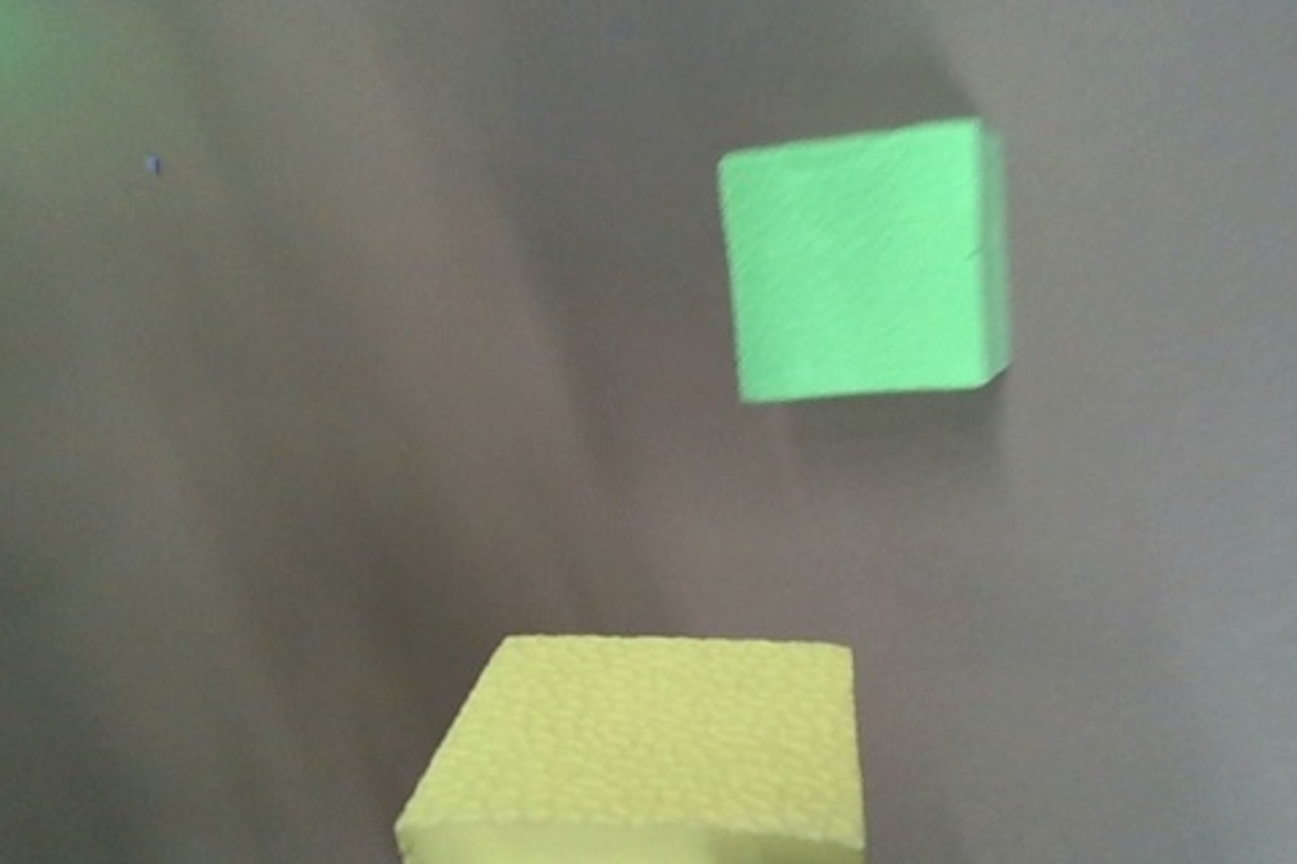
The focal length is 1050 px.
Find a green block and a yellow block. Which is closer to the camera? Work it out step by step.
Green block: pixel (870, 270), depth ≈ 24.2 cm
Yellow block: pixel (631, 830), depth ≈ 12.8 cm
Depths: 12.8 < 24.2
Closer to the camera: yellow block
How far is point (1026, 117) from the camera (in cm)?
27.4
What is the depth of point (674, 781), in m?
0.135
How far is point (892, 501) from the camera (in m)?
0.317
